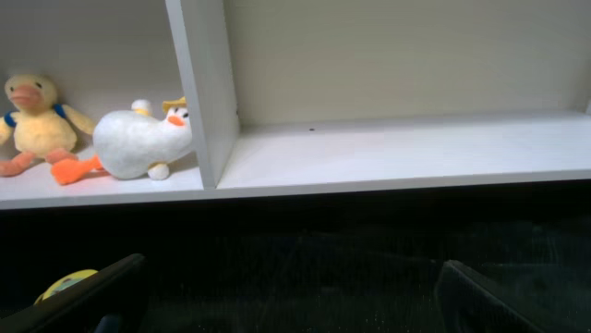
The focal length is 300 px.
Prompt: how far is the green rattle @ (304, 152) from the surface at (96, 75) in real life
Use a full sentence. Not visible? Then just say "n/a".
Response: n/a

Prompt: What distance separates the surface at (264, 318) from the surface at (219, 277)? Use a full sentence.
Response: The 3D distance between the surface at (264, 318) and the surface at (219, 277) comes to 2.9 in.

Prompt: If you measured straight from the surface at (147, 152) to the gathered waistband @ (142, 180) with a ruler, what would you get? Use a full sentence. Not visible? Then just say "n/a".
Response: n/a

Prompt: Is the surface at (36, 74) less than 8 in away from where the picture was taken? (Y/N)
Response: N

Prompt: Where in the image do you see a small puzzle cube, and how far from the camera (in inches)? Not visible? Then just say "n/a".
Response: n/a

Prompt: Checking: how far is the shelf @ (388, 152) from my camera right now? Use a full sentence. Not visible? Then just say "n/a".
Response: The depth of the shelf @ (388, 152) is 14.4 in.

